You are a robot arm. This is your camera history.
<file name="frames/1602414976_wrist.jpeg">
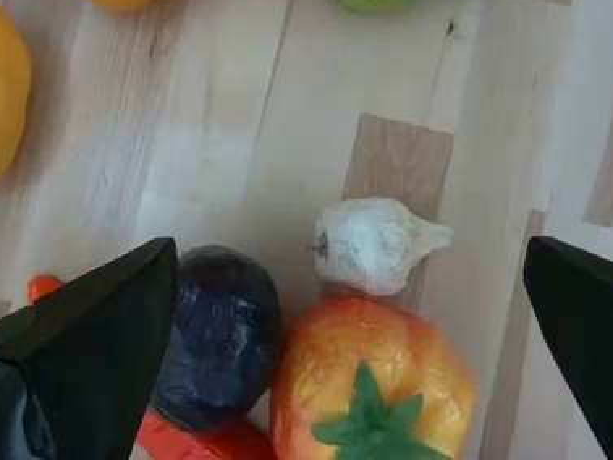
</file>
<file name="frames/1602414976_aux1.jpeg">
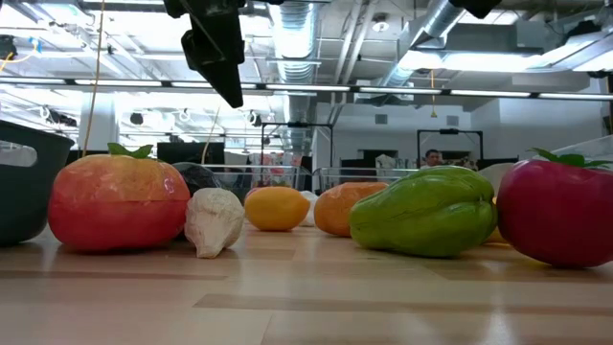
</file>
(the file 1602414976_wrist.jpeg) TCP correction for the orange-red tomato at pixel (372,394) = Right: 0.013 m, down: 0.076 m.
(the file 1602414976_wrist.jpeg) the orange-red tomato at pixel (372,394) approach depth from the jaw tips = 0.046 m.
